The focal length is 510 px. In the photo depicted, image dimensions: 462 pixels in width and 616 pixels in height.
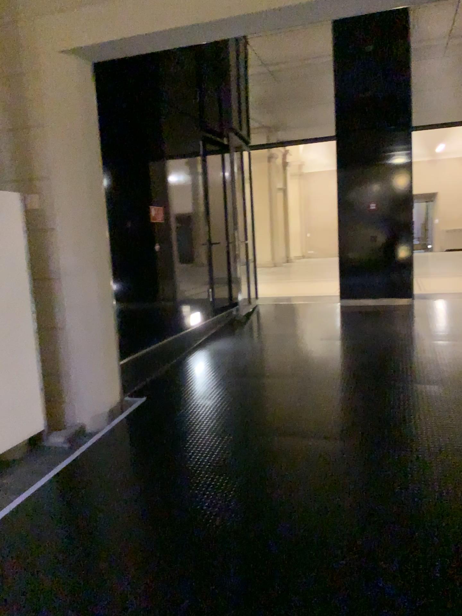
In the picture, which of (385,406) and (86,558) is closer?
(86,558)

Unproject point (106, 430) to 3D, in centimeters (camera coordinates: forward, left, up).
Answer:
(396, 96, -100)

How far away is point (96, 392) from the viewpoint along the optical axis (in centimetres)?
422

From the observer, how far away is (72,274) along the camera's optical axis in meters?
4.16

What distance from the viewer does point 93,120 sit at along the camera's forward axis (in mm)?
4070

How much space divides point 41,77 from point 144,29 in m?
0.92

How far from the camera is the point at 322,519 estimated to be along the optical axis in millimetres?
2518

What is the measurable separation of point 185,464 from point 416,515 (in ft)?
4.50

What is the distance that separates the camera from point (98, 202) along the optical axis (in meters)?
4.14

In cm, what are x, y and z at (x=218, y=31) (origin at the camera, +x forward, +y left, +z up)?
(350, 7, 184)

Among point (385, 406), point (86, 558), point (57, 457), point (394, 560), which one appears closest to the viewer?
point (394, 560)

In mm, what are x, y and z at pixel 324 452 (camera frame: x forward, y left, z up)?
(3217, -596, -949)

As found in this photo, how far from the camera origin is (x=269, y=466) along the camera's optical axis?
3074 millimetres

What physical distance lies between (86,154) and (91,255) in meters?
0.80

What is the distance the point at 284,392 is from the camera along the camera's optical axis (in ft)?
14.1

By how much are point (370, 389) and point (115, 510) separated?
2.37 metres

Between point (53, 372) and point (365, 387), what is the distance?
262 cm

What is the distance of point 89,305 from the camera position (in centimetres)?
417

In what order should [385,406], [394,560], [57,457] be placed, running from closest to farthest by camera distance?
[394,560] < [57,457] < [385,406]

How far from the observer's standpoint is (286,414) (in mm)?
3836

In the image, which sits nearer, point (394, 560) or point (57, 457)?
point (394, 560)

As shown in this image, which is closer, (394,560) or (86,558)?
(394,560)

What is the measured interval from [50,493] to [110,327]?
1.51m
